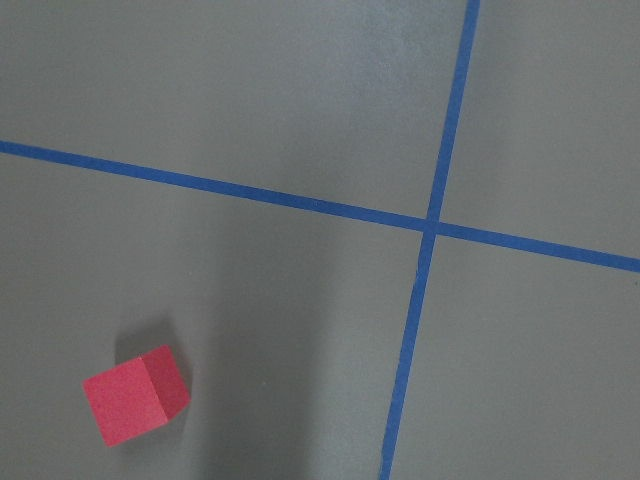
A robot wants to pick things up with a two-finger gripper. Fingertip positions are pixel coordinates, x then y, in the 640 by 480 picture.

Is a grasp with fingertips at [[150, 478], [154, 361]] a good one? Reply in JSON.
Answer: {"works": false, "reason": "finger_hits_object"}

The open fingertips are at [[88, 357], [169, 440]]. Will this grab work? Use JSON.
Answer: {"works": true}

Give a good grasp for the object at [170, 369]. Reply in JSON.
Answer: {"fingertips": [[128, 348], [149, 434]]}

